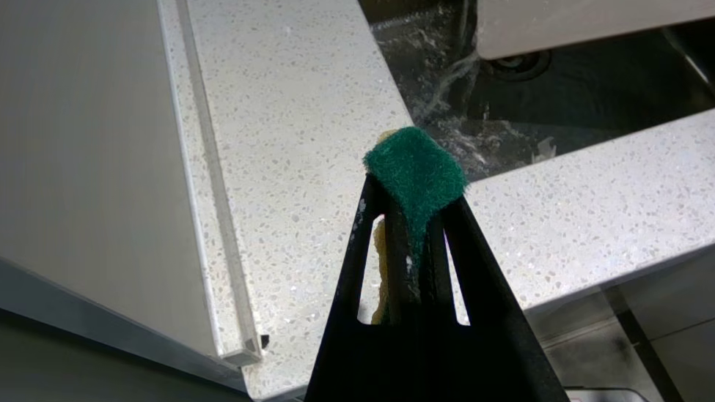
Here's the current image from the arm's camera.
* **the point at (x=594, y=261) camera distance:** 0.31 metres
* **depth reading for the point at (x=675, y=205):** 0.33 metres
* **more distant: the point at (x=680, y=152) or the point at (x=556, y=299):** The point at (x=680, y=152)
* **the point at (x=551, y=93) distance from viewpoint:** 0.67 metres
* **the point at (x=355, y=80) depth:** 0.40 metres
* **the point at (x=355, y=80) distance from the point at (x=680, y=152):** 0.26 metres
* **the point at (x=638, y=108) z-depth:** 0.65 metres
